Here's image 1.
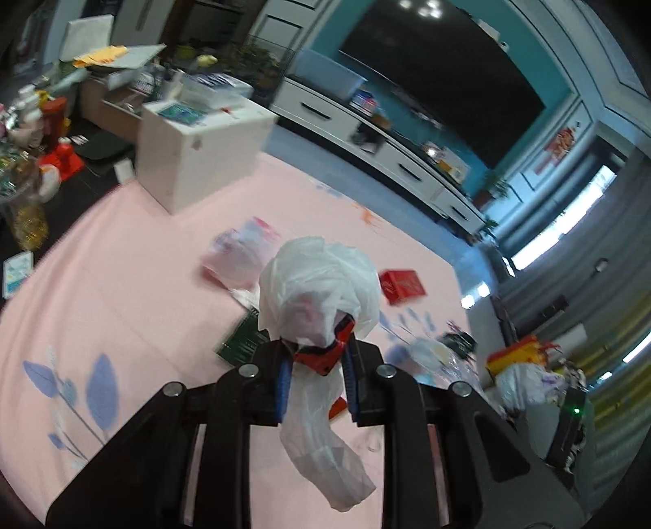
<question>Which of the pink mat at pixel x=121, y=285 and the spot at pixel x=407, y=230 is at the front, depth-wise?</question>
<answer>Of the pink mat at pixel x=121, y=285 and the spot at pixel x=407, y=230, the one in front from the camera's view is the pink mat at pixel x=121, y=285.</answer>
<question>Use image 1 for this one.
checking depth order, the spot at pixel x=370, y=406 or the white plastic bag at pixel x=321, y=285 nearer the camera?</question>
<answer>When the spot at pixel x=370, y=406 and the white plastic bag at pixel x=321, y=285 are compared by distance to the camera, the closer is the spot at pixel x=370, y=406.</answer>
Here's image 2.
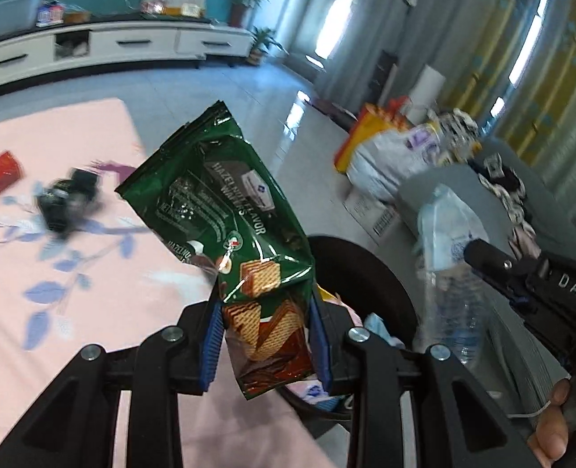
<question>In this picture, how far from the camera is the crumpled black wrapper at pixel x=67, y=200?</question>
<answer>The crumpled black wrapper at pixel x=67, y=200 is at a depth of 20.4 centimeters.</answer>
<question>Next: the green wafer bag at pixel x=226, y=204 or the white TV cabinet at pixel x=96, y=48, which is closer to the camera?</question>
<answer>Comparing how far the green wafer bag at pixel x=226, y=204 and the white TV cabinet at pixel x=96, y=48 are from the camera, the nearer is the green wafer bag.</answer>
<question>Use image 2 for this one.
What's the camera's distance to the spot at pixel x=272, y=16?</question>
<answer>Looking through the camera, the spot at pixel x=272, y=16 is about 192.2 centimeters away.</answer>
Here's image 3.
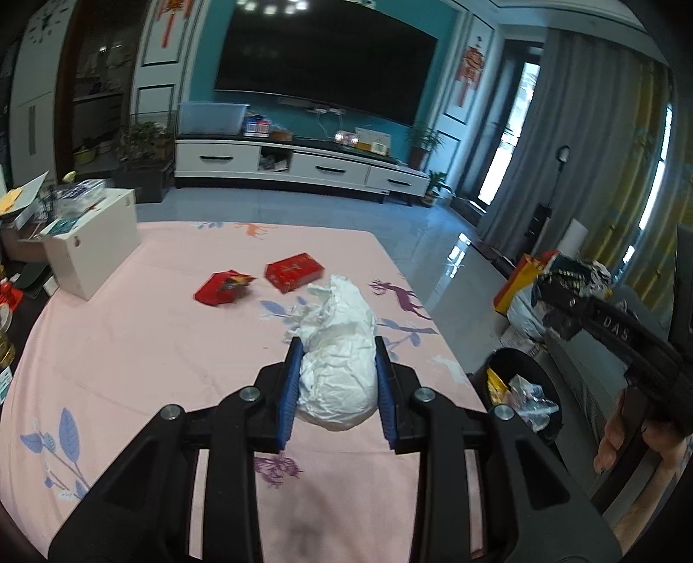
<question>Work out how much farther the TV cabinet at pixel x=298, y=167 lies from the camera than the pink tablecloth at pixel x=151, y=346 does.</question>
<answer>Behind the pink tablecloth at pixel x=151, y=346, at a greater camera distance, sits the TV cabinet at pixel x=298, y=167, by 153.3 centimeters.</answer>
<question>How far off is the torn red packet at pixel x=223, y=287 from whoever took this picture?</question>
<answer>The depth of the torn red packet at pixel x=223, y=287 is 35.7 centimeters.</answer>
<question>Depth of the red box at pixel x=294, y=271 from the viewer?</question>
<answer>The distance between the lens and the red box at pixel x=294, y=271 is 45.3 centimeters.</answer>
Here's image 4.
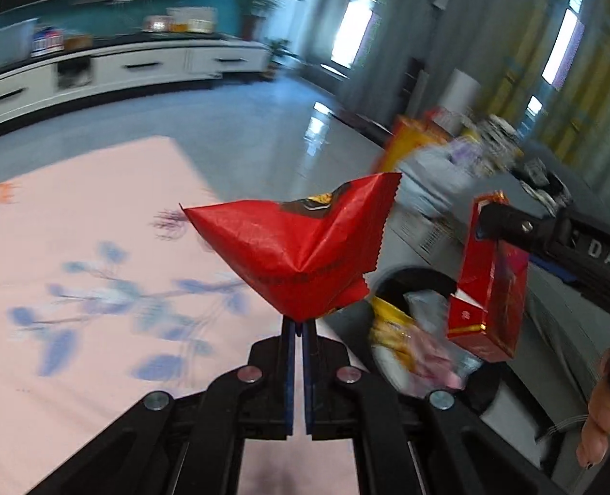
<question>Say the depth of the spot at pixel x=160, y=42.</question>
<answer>The spot at pixel x=160, y=42 has a depth from the camera of 128.2 centimeters.</answer>
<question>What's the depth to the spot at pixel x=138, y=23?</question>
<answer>The estimated depth of the spot at pixel x=138, y=23 from the camera is 125.3 centimeters.</answer>
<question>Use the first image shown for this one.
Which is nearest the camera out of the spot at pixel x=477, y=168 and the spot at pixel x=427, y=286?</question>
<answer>The nearer to the camera, of the spot at pixel x=477, y=168 and the spot at pixel x=427, y=286, is the spot at pixel x=427, y=286.</answer>
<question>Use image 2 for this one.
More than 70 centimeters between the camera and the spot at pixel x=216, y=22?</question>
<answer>yes</answer>
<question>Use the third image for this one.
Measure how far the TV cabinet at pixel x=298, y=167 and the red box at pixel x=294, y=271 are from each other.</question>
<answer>Between the TV cabinet at pixel x=298, y=167 and the red box at pixel x=294, y=271, the distance is 159.7 centimeters.</answer>
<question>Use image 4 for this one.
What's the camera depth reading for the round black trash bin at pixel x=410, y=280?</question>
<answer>Relative to the camera, the round black trash bin at pixel x=410, y=280 sits at a depth of 40.1 centimeters.</answer>
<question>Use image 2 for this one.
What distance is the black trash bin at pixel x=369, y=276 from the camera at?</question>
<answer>The range from the camera to the black trash bin at pixel x=369, y=276 is 37.2 centimeters.</answer>
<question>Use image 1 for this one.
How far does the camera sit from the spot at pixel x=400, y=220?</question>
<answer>The spot at pixel x=400, y=220 lies at roughly 165.2 centimeters from the camera.</answer>
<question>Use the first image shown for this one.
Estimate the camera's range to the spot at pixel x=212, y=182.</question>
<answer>From where the picture was taken, the spot at pixel x=212, y=182 is about 32.2 centimeters away.</answer>
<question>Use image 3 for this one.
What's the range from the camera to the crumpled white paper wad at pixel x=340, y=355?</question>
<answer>The z-distance from the camera to the crumpled white paper wad at pixel x=340, y=355 is 10.4 centimeters.</answer>
